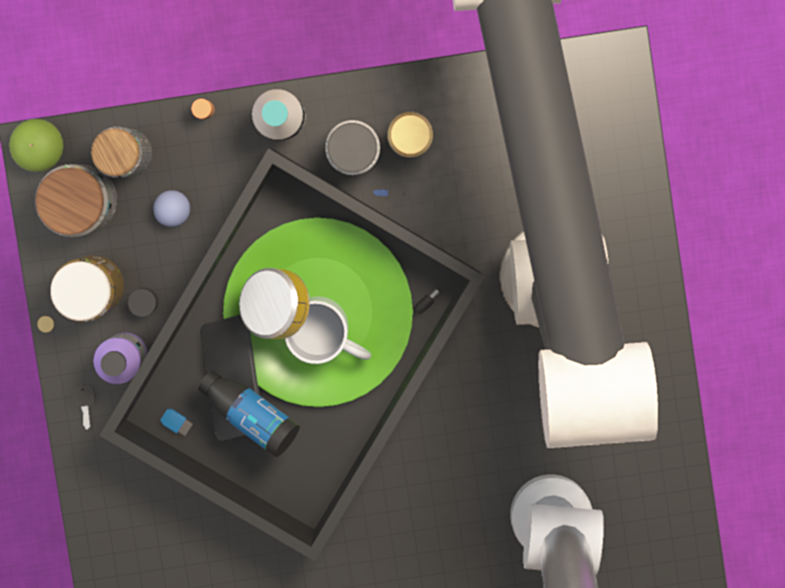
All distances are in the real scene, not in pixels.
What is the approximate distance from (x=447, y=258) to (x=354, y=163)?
15.9cm

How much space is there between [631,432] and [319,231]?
603mm

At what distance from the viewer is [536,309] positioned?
7.539 feet

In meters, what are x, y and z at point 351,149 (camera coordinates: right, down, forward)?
(-0.048, -0.172, 2.366)

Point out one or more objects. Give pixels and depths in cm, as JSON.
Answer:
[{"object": "cylinder", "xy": [202, 109], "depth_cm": 243.2}, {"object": "jar", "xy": [86, 288], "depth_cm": 237.5}]

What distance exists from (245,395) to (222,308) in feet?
0.481

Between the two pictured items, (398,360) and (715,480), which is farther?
(715,480)

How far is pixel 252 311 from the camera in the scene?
2.395 metres

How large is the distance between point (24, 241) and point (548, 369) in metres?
0.793

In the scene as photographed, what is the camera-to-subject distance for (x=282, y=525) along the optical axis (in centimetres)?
242.0

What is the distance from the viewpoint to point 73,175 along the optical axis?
2.376 metres

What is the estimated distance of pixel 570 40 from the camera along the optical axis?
247.9 cm

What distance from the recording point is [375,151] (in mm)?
2366

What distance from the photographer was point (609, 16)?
3.390m

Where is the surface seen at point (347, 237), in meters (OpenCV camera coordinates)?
(-0.056, -0.070, 2.476)

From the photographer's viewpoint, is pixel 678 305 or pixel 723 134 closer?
pixel 678 305

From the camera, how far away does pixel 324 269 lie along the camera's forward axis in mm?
2489
